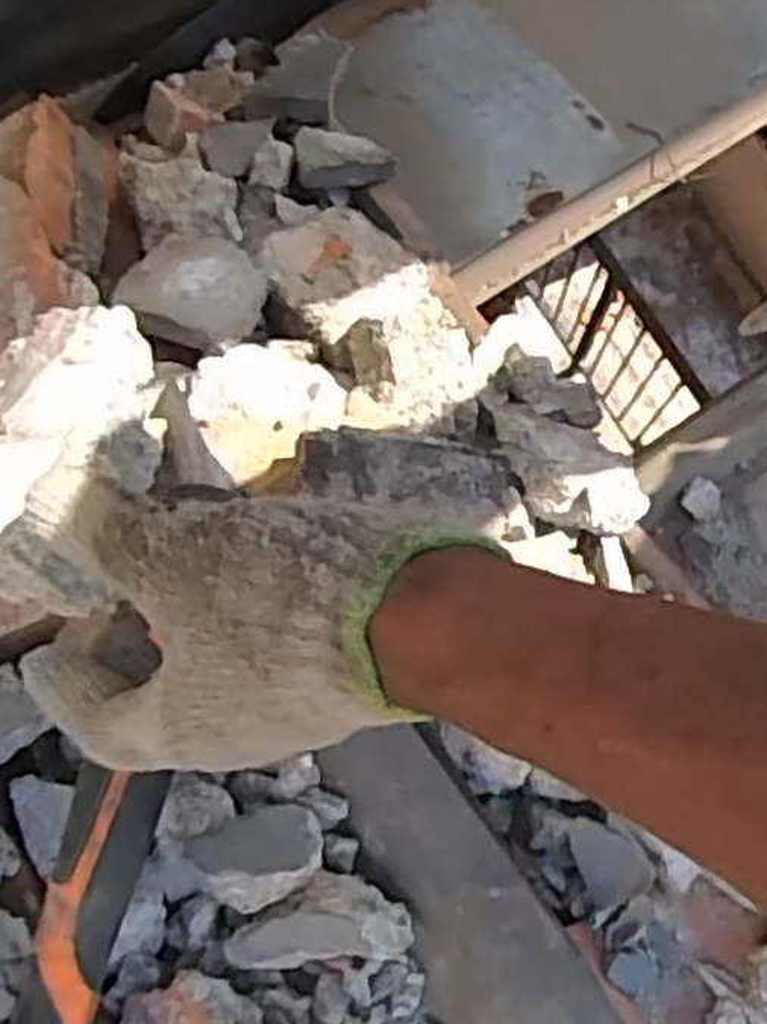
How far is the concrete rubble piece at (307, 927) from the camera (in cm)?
46.6
